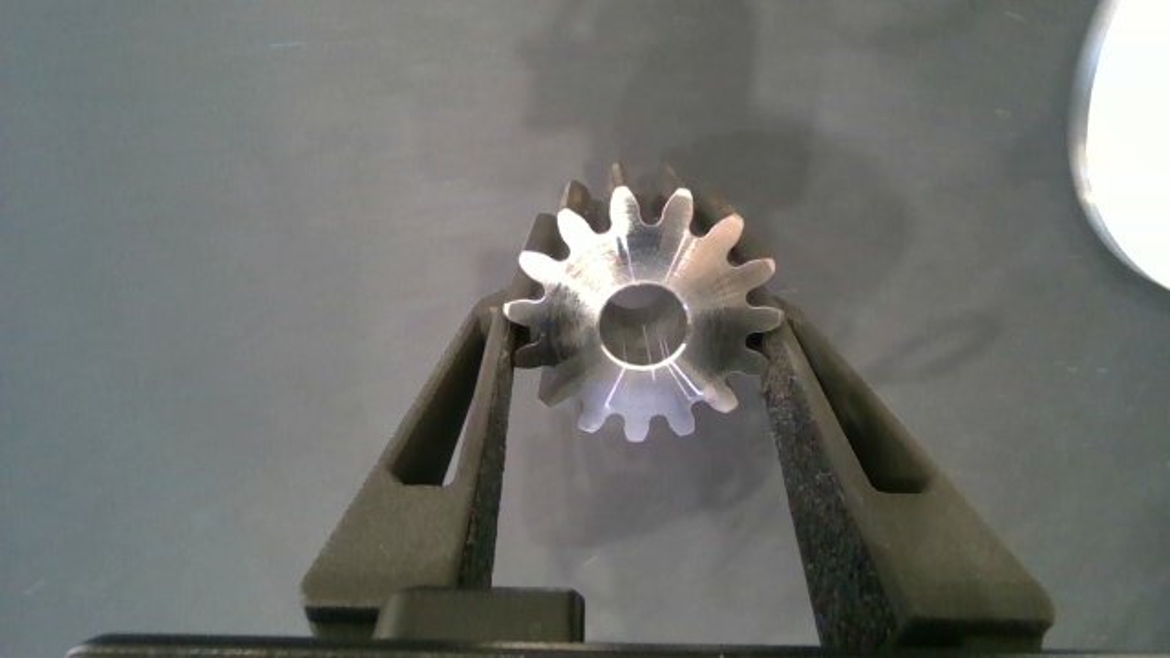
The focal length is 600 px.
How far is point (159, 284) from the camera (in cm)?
19.8
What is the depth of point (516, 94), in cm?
16.6
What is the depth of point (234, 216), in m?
0.19
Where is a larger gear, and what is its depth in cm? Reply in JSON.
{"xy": [644, 357], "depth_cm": 10.9}
